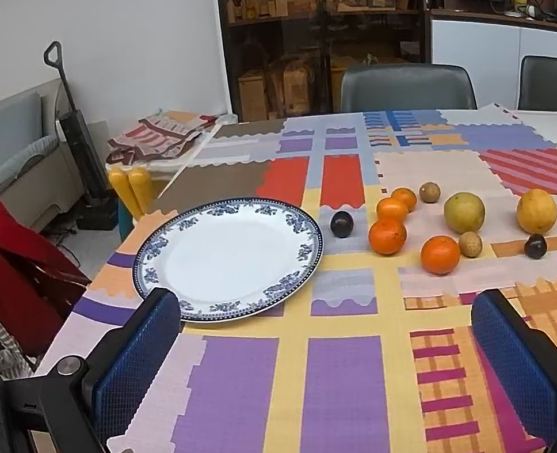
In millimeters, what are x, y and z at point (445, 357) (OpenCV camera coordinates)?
(133, 111, 254)

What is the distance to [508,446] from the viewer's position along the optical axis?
6.84 inches

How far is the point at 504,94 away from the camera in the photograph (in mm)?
1163

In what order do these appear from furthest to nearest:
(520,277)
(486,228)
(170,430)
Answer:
(486,228), (520,277), (170,430)

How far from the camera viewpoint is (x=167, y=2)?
1.520 metres

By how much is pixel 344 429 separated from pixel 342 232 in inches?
9.19

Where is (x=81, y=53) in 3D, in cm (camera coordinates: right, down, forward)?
(-122.1, -98.2, 170.2)

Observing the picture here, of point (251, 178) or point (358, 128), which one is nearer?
point (251, 178)

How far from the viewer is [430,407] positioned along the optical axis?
220 mm

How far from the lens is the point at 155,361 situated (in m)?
0.094

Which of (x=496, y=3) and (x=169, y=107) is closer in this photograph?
(x=496, y=3)

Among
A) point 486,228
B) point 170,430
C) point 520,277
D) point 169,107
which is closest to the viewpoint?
point 170,430

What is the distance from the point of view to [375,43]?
4.548 ft

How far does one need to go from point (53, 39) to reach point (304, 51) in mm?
1619

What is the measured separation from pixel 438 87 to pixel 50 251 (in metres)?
0.956

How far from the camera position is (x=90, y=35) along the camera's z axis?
1640 millimetres

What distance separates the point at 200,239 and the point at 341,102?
599 millimetres

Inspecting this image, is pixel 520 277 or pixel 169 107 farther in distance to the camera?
pixel 169 107

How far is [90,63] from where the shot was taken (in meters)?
1.732

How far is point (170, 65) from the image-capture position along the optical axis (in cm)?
171.4

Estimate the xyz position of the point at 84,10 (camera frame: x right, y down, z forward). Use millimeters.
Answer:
(-1187, -1197, 1554)

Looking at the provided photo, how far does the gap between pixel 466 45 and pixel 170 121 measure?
1.419 m

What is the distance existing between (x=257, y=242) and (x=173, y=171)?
3.483 ft
